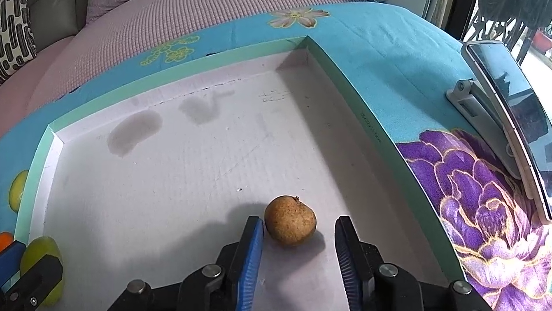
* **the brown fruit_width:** 0.027 meters.
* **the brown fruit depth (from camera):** 0.121 meters.
